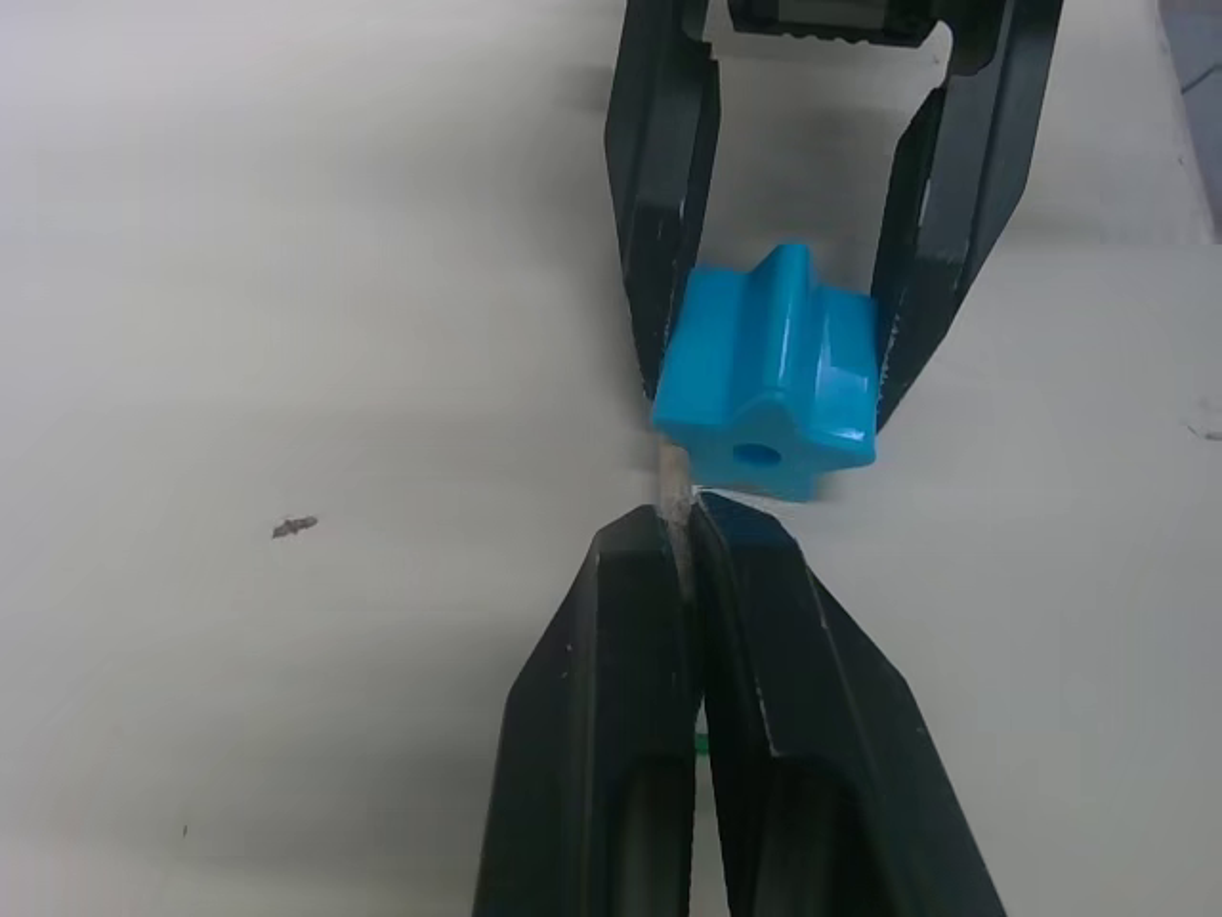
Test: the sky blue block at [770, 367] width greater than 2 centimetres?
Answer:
Yep
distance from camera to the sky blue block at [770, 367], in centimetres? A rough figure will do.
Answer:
Around 11 centimetres
